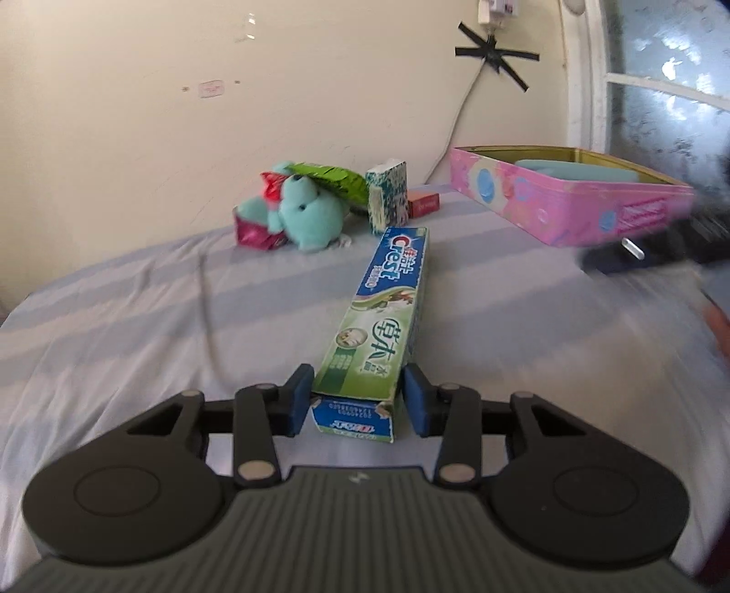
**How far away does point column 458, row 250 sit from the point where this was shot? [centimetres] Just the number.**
32.1

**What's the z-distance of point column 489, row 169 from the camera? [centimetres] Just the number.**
40.2

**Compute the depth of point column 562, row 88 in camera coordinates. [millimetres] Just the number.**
576

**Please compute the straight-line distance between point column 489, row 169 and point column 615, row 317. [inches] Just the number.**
10.6

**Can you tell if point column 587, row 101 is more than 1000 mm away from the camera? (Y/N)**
N

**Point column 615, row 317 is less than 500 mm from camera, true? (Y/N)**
Y

